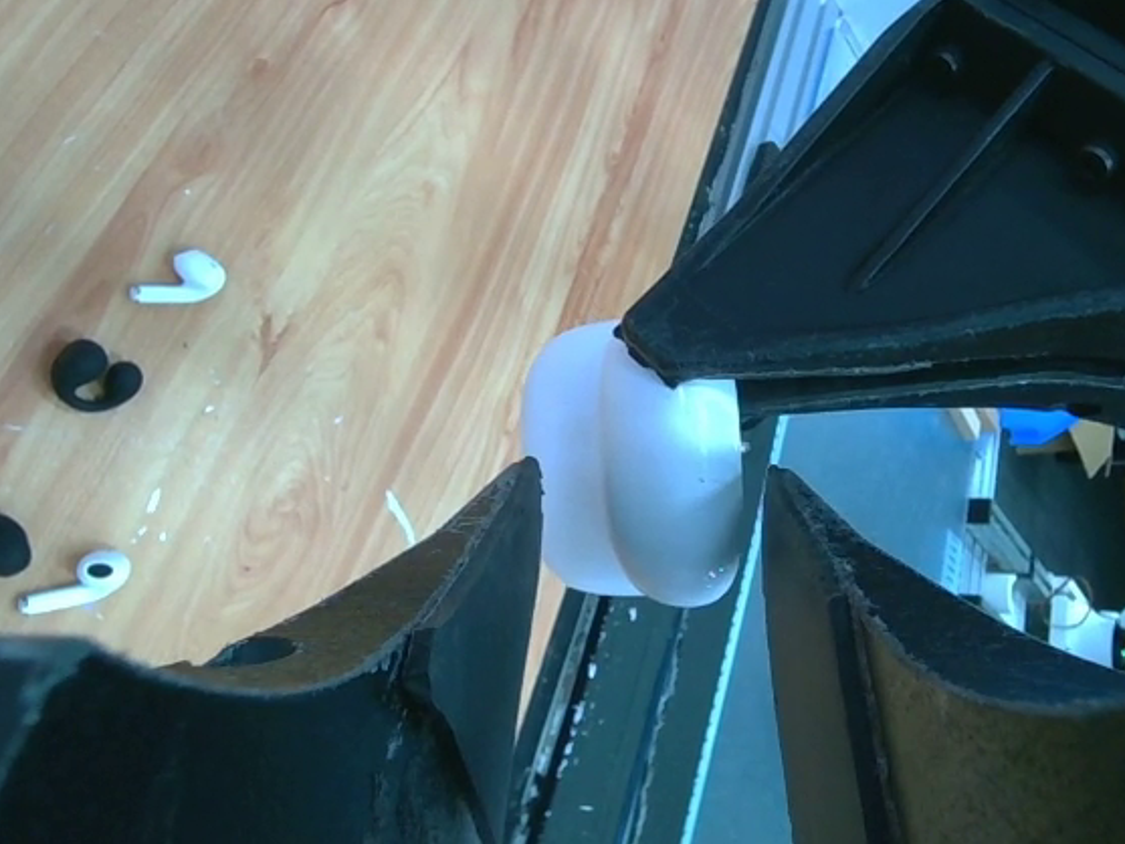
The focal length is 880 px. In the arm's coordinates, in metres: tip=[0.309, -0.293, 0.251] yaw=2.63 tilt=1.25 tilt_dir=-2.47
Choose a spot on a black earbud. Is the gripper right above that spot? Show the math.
Black earbud: pixel (79, 366)
Going straight down, the gripper lands at: (649, 477)
Error right in the image: about -0.025 m
Error up in the image: about 0.042 m
Image right, in the arm's axes = (cos(yaw), sin(yaw)) = (cos(2.63), sin(2.63)) = (-0.872, 0.490)
Image up, in the arm's axes = (-sin(yaw), cos(yaw)) = (-0.490, -0.872)
Move = error right * image right + error up * image up = -0.025 * (-0.872, 0.490) + 0.042 * (-0.490, -0.872) = (0.001, -0.049) m
New position = tip + move = (0.309, -0.293) + (0.001, -0.049) = (0.310, -0.342) m
Distance to move = sqrt(0.001^2 + (-0.049)^2) = 0.049 m
Lined up (within 0.02 m)? 0.049 >= 0.02, so no
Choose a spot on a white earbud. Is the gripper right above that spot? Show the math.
White earbud: pixel (104, 568)
Going straight down, the gripper lands at: (649, 477)
Error right in the image: about -0.007 m
Error up in the image: about -0.024 m
Image right, in the arm's axes = (cos(yaw), sin(yaw)) = (cos(2.63), sin(2.63)) = (-0.872, 0.490)
Image up, in the arm's axes = (-sin(yaw), cos(yaw)) = (-0.490, -0.872)
Move = error right * image right + error up * image up = -0.007 * (-0.872, 0.490) + (-0.024) * (-0.490, -0.872) = (0.018, 0.017) m
New position = tip + move = (0.309, -0.293) + (0.018, 0.017) = (0.327, -0.276) m
Distance to move = sqrt(0.018^2 + 0.017^2) = 0.025 m
Lined up (within 0.02 m)? 0.025 >= 0.02, so no
